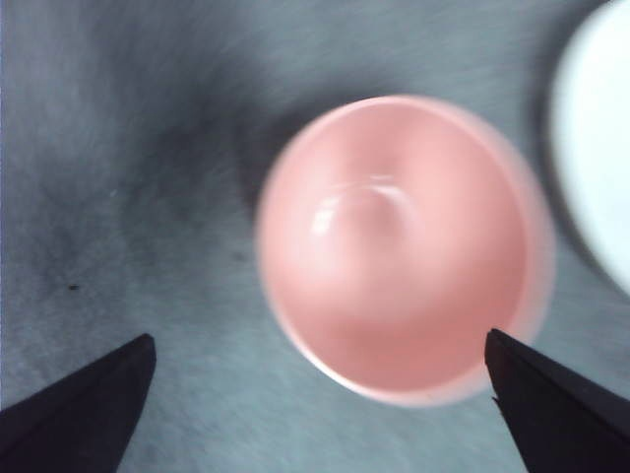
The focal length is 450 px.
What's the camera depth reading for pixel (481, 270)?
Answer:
0.212m
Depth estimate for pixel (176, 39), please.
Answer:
0.222m
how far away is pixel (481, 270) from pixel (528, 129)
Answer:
0.101m
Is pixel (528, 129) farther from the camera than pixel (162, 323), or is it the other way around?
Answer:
pixel (528, 129)
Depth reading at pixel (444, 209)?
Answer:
0.222m
